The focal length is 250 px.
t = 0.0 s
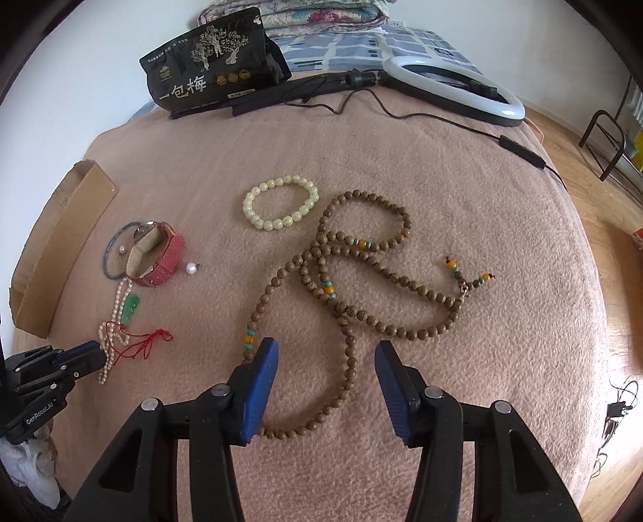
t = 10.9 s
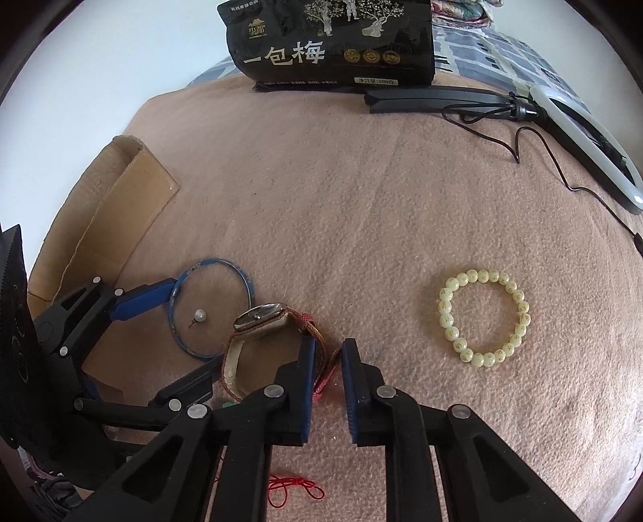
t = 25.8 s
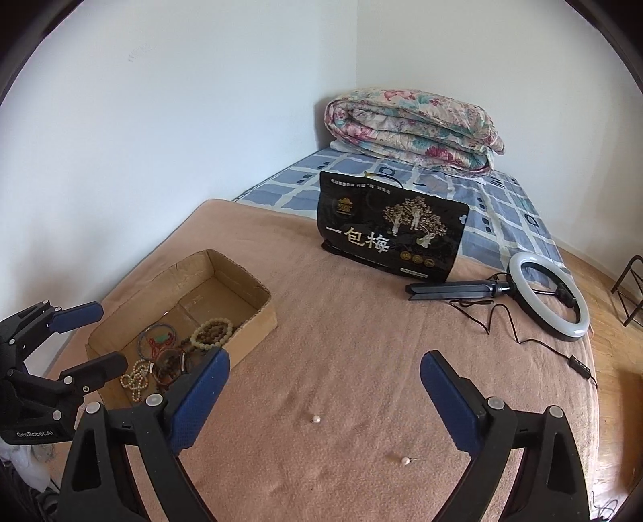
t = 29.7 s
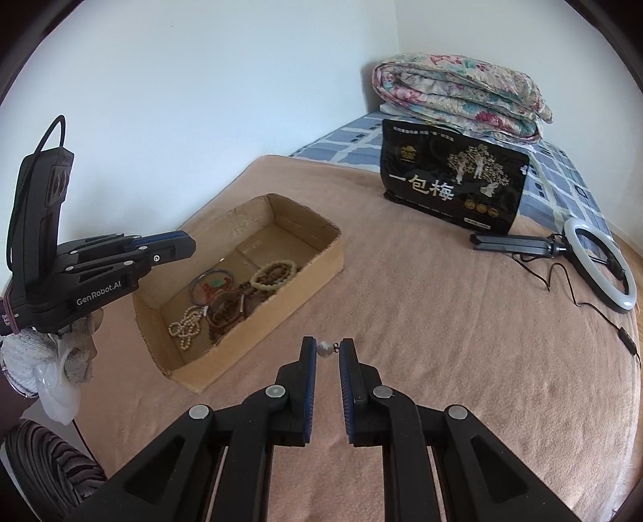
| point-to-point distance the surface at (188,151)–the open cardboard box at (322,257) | 39.5 cm |
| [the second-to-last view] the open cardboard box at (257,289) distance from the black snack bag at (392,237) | 21.5 cm |
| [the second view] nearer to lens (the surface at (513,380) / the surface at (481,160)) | the surface at (513,380) |
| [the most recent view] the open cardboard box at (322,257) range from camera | 26.9 cm |
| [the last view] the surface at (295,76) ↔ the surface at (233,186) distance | 38.8 cm |
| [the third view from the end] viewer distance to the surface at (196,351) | 14.2 cm |
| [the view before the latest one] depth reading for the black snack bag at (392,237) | 37.0 cm |
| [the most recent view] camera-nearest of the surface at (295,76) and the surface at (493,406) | the surface at (493,406) |
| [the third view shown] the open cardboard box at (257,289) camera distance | 31.4 cm |
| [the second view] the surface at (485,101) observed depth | 15.8 cm |
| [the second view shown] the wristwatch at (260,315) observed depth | 12.4 cm |
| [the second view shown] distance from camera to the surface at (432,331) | 12.2 cm |
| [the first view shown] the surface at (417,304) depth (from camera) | 14.7 cm |
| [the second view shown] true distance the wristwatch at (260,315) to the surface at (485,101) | 27.8 cm |
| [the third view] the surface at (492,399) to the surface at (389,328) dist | 27.2 cm |
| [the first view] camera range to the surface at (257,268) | 16.9 cm |
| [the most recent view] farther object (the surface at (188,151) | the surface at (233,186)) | the surface at (233,186) |
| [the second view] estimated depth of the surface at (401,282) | 13.5 cm |
